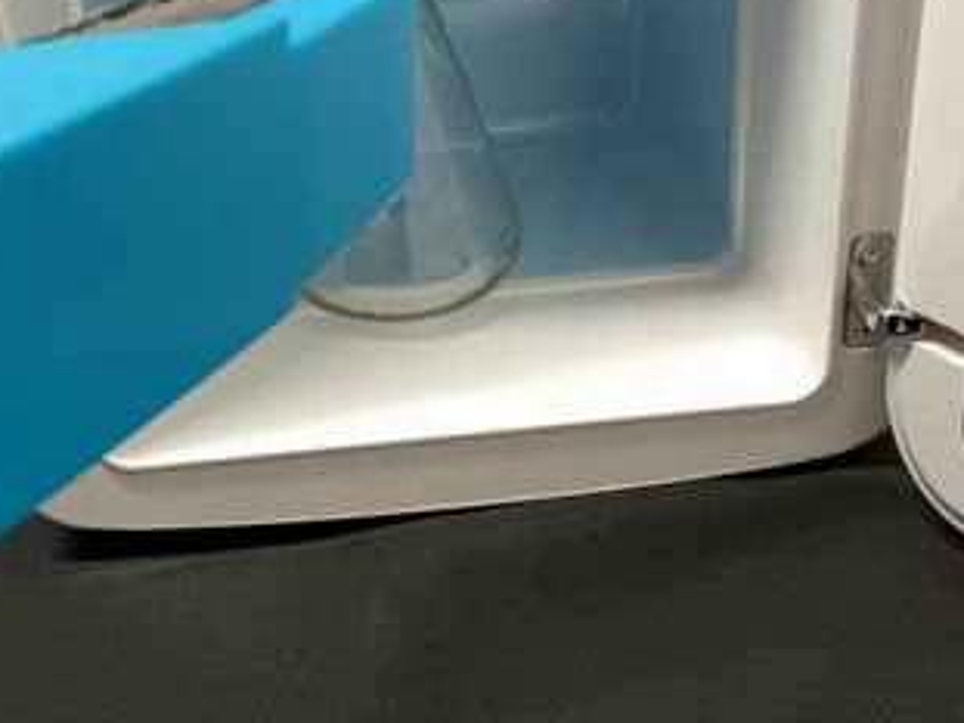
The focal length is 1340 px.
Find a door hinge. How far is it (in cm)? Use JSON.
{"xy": [875, 318], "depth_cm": 36.2}
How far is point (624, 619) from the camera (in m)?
0.35
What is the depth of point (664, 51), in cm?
51.1
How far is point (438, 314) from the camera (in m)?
0.44
